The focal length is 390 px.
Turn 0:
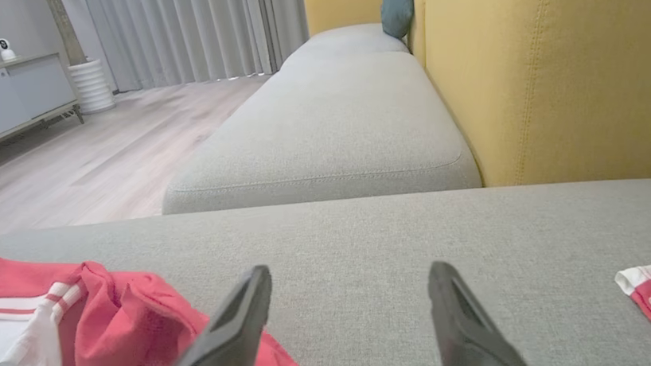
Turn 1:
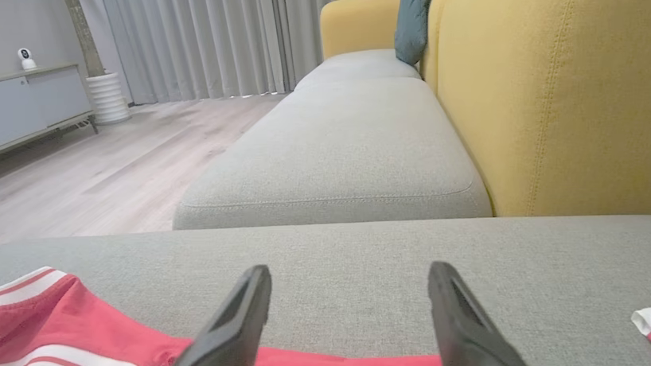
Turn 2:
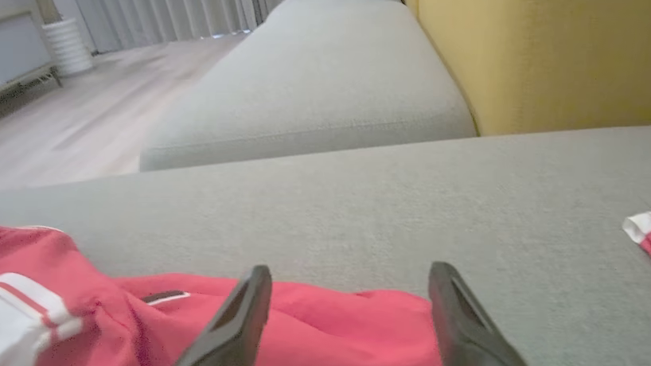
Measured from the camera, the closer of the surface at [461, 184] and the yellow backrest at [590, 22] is the surface at [461, 184].
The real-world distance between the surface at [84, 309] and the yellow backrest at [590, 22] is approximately 55.7 cm.
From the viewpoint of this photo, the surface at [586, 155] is 34.9 cm away.
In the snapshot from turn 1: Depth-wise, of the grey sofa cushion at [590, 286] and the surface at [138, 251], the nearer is the grey sofa cushion at [590, 286].
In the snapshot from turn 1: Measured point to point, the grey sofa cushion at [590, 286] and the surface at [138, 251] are 47.0 cm apart.
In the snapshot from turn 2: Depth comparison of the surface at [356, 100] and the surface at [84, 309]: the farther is the surface at [356, 100].
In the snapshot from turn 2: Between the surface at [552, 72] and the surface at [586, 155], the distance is 18.7 cm.
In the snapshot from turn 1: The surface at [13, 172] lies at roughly 236.4 cm from the camera.
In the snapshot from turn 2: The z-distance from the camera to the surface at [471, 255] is 25.0 cm.
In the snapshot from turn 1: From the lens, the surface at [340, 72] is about 189.1 cm away.
